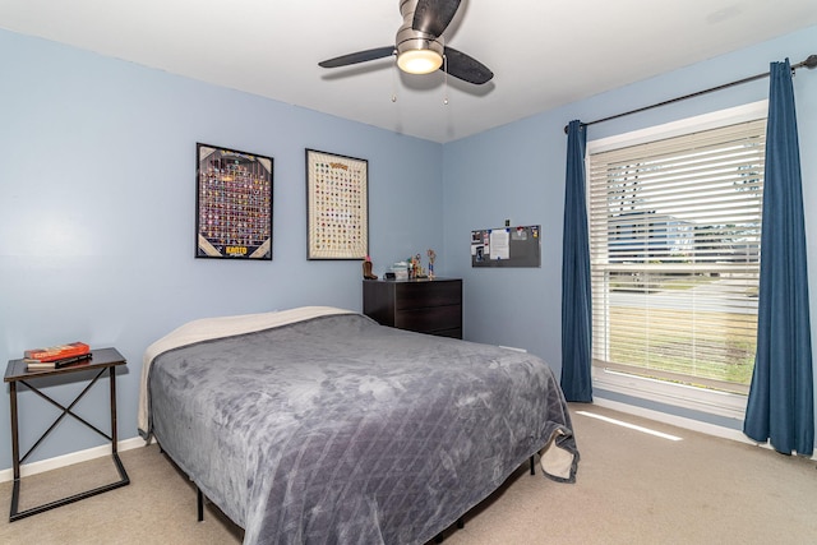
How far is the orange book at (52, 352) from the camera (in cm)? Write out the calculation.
Edges: (23, 358), (90, 347)
Physical size ~ 36.1 cm
Apparent size = sqrt((90 - 23)**2 + (358 - 347)**2) = 68 px
Focal length ~ 410 px
Depth = focal length * physical size / apparent size = 410 * 36.1 / 68 = 217.7 cm
